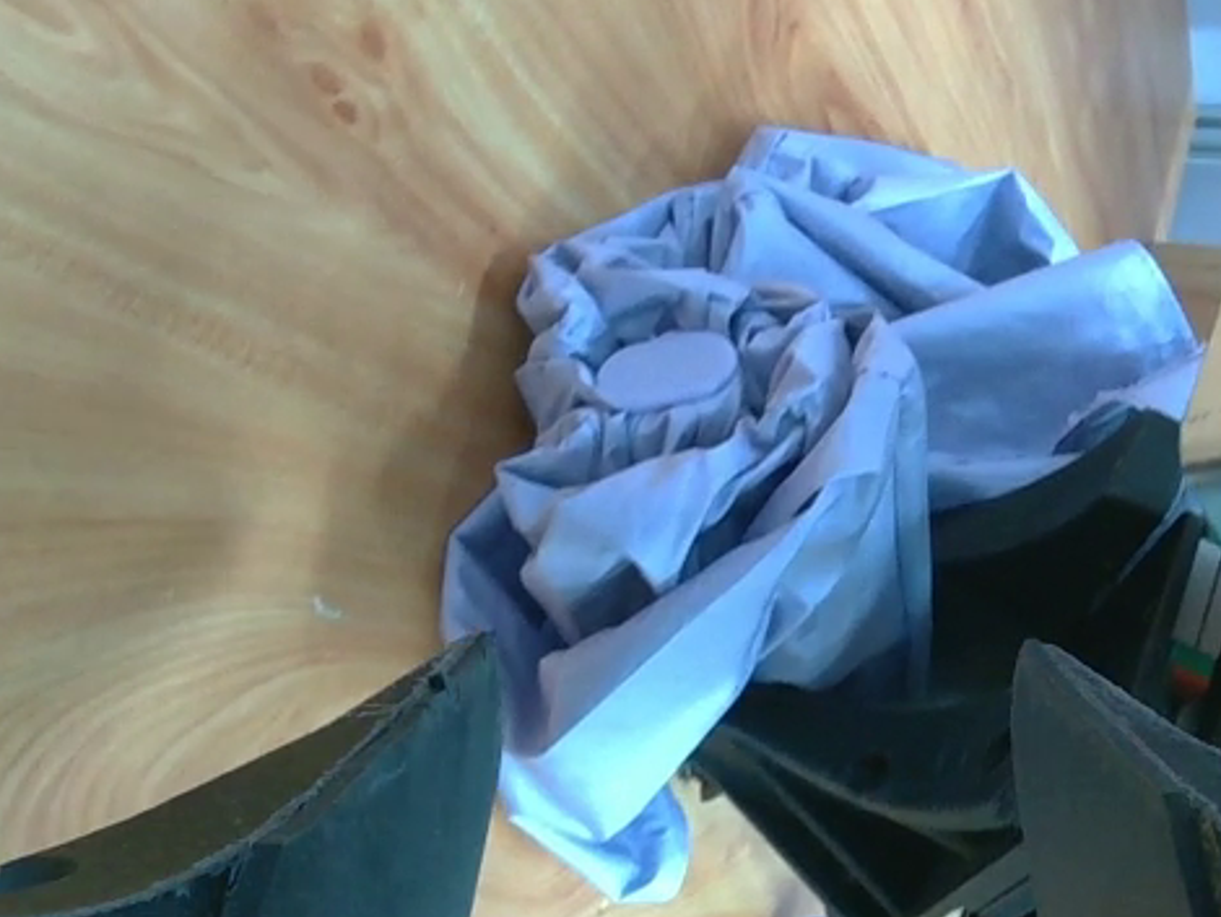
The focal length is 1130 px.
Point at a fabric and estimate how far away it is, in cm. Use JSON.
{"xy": [840, 339], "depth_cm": 17.9}
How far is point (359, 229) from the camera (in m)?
0.167
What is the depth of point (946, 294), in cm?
23.3
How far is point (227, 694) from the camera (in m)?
0.161
